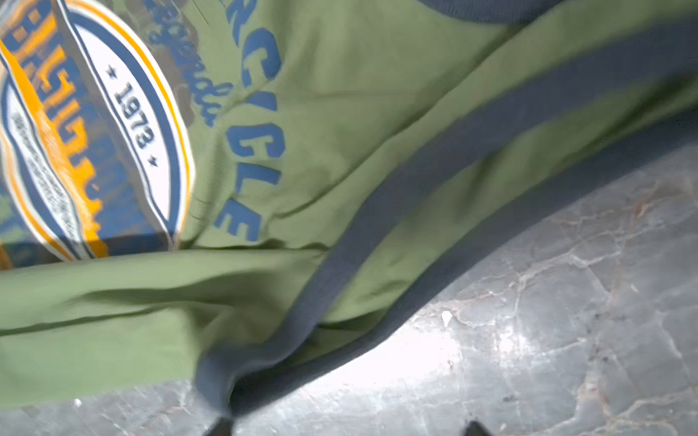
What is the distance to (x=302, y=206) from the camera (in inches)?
6.91

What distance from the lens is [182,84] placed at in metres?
0.19

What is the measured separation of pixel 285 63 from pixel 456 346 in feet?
0.53

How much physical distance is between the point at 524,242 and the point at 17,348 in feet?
0.99

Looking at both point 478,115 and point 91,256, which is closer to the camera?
point 478,115

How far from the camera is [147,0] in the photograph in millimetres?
187

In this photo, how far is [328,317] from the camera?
172mm

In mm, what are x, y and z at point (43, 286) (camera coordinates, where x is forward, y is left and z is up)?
(193, 176, -38)

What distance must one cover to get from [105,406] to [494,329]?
252 millimetres

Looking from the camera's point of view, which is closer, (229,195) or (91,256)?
(229,195)

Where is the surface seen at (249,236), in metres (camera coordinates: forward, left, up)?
(0.183, 0.054, -0.010)

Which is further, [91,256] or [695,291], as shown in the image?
[91,256]

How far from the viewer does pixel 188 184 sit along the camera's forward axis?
190 mm

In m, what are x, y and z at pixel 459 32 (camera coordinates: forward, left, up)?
(0.157, -0.049, 0.077)

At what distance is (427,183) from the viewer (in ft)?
0.51

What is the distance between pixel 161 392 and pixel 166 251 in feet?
0.29

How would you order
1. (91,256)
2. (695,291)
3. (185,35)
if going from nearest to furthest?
(695,291)
(185,35)
(91,256)

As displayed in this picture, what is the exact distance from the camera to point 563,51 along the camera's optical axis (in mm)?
143

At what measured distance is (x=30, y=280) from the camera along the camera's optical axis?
0.19m

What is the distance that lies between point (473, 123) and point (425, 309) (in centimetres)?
8.7

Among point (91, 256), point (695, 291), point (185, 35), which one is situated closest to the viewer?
point (695, 291)

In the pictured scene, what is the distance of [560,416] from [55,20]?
338 mm

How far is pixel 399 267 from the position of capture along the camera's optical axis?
16.3cm
